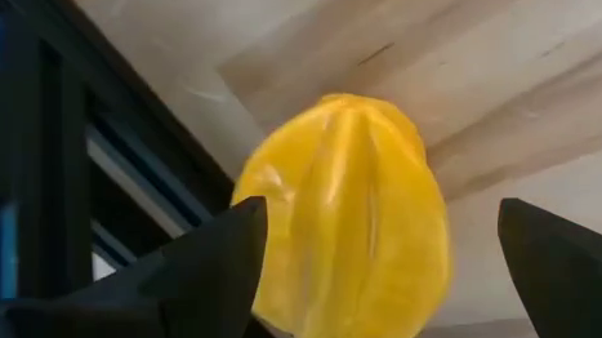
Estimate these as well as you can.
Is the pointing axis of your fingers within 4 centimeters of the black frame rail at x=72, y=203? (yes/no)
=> no
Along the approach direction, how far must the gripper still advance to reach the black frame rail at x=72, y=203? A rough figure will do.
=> That'd be 2 centimeters.
